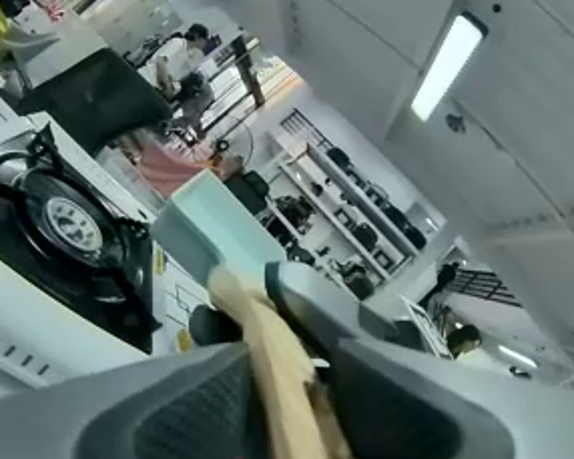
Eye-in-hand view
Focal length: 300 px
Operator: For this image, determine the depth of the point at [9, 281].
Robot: That's 0.15m.
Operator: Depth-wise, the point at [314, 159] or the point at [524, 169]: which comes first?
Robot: Pretty sure it's the point at [524, 169].
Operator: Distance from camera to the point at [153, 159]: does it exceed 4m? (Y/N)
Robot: N
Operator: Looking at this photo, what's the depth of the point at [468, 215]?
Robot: About 3.50m from the camera.
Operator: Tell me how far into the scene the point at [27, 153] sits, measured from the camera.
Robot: It's roughly 0.25m from the lens.
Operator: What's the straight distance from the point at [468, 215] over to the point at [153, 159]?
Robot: ~3.69m
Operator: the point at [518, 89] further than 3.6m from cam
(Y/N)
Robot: N
